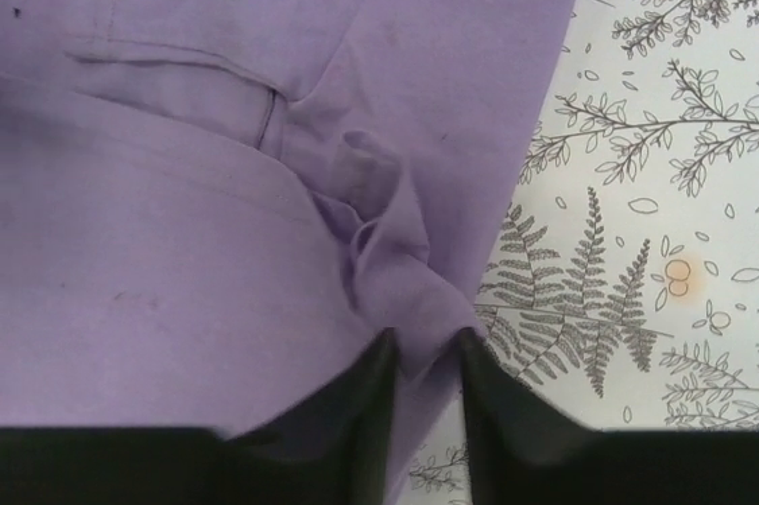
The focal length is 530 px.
What direction, left or right, puts the gripper in line with the lavender cloth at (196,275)?
1) right
2) left
2) left

